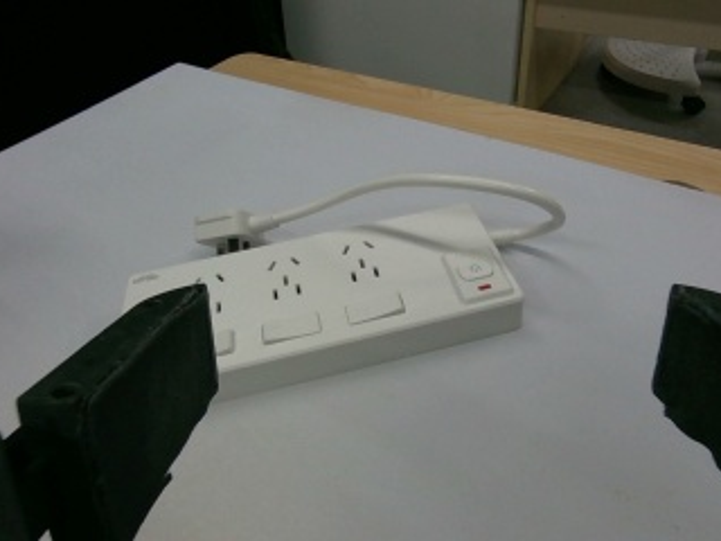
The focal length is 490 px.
### What's the length of the vector from the square switch at pixel (476, 276) to the surface at (287, 413) (millimeters)? Roughly is fine.
About 120mm.

### Estimate depth: the square switch at pixel (476, 276). Report lengths in millimeters. Roughly is fine.
About 258mm.

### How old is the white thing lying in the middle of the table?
I can't tell its age from the photo.

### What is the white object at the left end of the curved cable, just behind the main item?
It's an electrical plug.

### In this image, is the flat plug at pixel (228, 233) over 100mm away from the camera?
Yes.

### What is the direct line distance between the flat plug at pixel (228, 233) and the surface at (440, 163) (millimeters)? Roughly is fine.
About 176mm.

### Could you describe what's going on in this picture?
A white power strip with its cord curled behind it lies on a pale surface, seen between two dark gripper fingers. Behind it are a wooden edge, a grey panel and a dark area at the upper left. Part of a pale object with a dark caster shows at the upper right.

